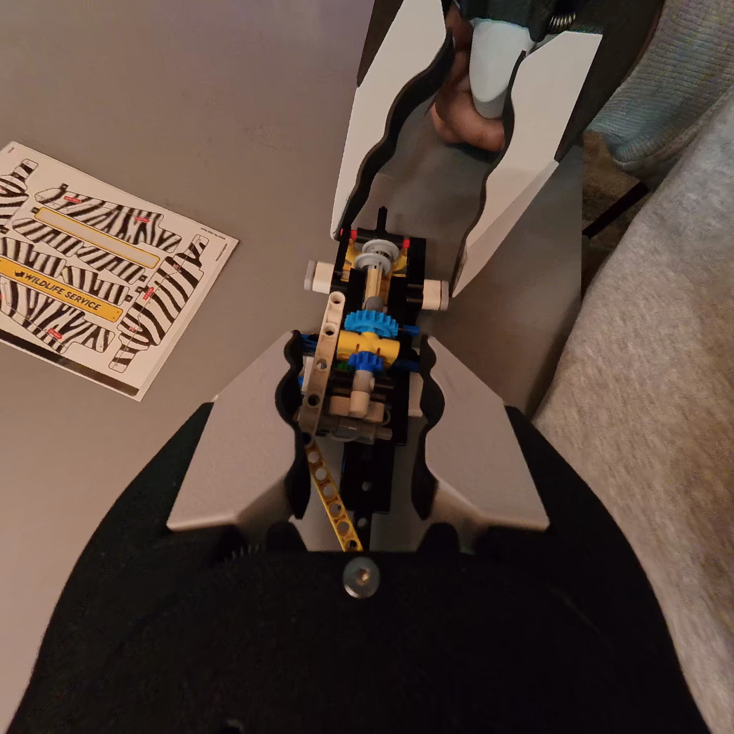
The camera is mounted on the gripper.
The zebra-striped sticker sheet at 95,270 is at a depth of 17.2 cm.
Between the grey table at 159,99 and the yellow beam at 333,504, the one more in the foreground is the yellow beam.
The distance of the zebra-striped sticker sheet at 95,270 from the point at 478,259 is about 20.5 cm.
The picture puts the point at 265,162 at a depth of 20.1 cm.
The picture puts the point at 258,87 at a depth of 21.4 cm.
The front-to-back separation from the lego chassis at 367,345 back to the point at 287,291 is 6.0 cm.
